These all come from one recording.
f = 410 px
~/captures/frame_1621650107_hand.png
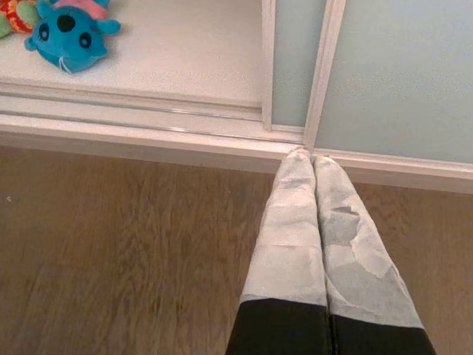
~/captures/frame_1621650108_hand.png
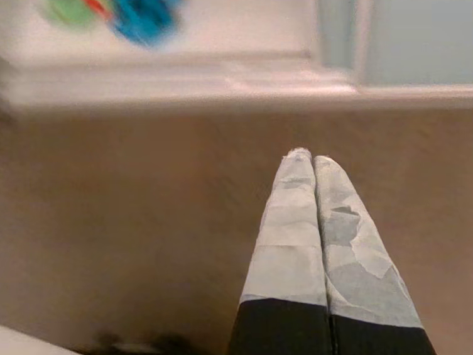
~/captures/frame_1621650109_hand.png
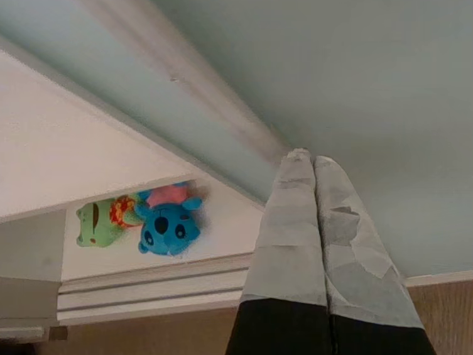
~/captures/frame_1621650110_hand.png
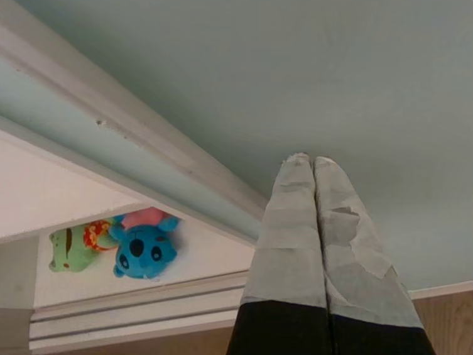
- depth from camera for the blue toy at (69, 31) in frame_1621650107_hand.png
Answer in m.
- About 0.792 metres.
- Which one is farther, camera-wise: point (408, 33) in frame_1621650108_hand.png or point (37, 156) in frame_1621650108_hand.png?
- That's point (37, 156) in frame_1621650108_hand.png.
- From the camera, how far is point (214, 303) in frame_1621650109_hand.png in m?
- 0.900 metres from the camera.
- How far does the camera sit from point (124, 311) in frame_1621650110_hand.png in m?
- Point (124, 311) in frame_1621650110_hand.png sits about 0.946 metres away.
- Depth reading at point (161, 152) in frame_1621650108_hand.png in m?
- About 1.013 metres.
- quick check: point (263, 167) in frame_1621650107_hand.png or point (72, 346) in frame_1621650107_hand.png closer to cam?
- It looks like point (72, 346) in frame_1621650107_hand.png is nearer.
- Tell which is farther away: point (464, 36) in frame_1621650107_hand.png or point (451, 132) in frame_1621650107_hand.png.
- Point (451, 132) in frame_1621650107_hand.png, it's more distant.
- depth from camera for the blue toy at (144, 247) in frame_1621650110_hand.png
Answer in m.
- Somewhere near 0.876 metres.
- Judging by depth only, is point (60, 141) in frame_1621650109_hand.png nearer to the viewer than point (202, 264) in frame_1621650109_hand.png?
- Yep
